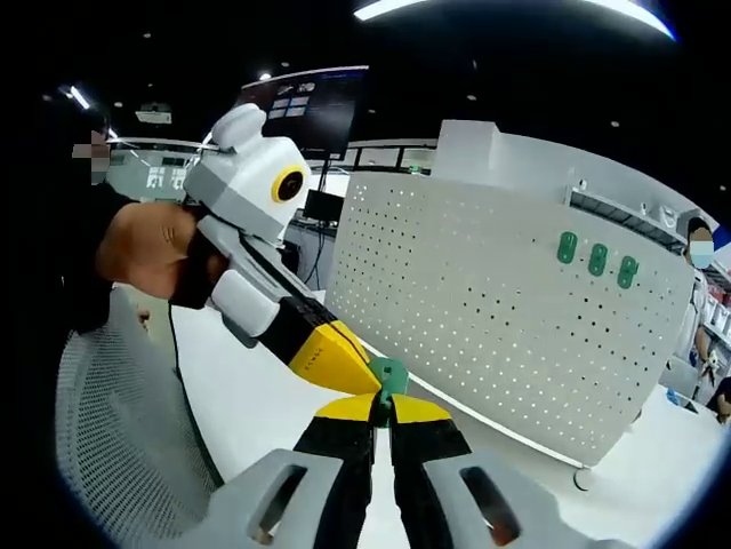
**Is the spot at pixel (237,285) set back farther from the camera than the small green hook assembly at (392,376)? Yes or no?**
no

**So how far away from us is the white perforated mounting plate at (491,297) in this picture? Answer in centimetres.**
33.9

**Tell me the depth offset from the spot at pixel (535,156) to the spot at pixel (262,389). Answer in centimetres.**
-179.6

